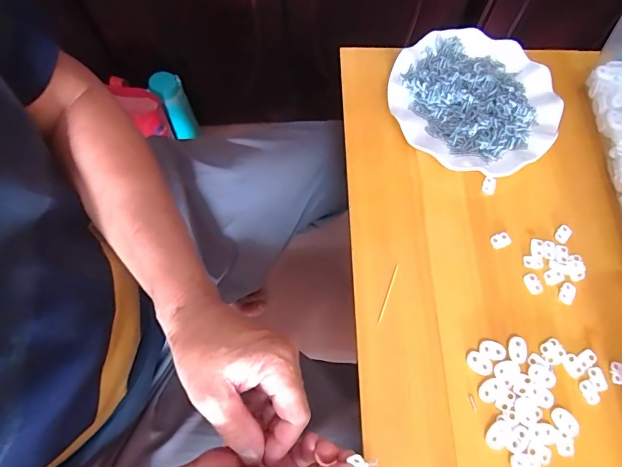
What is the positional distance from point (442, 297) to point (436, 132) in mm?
177

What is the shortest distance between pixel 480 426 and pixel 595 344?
134 mm

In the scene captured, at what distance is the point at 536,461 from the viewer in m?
0.315

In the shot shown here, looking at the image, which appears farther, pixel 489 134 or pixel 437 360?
pixel 489 134

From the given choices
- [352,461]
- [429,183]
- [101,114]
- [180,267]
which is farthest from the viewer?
[429,183]

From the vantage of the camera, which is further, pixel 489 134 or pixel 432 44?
pixel 432 44

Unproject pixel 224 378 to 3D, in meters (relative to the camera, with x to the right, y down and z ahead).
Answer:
(-0.058, 0.100, 0.283)

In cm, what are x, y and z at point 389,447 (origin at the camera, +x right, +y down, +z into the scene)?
(6.5, 17.5, 32.7)

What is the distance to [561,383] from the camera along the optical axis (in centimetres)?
33.7

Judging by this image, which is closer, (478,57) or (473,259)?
(473,259)

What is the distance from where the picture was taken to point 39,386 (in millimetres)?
275

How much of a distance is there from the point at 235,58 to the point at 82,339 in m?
0.665

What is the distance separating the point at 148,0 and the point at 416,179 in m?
0.596

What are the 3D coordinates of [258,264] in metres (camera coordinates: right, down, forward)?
(-0.073, 0.043, 0.577)

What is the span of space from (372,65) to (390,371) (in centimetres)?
33.5

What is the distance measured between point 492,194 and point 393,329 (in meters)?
0.175

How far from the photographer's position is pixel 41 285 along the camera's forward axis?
294mm

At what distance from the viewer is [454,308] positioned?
367mm

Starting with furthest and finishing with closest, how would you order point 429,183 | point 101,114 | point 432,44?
point 432,44 > point 429,183 > point 101,114

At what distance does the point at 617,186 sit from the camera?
0.389 m

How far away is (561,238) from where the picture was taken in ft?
1.280

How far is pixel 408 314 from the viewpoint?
367 millimetres

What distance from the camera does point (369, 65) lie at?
0.465 m
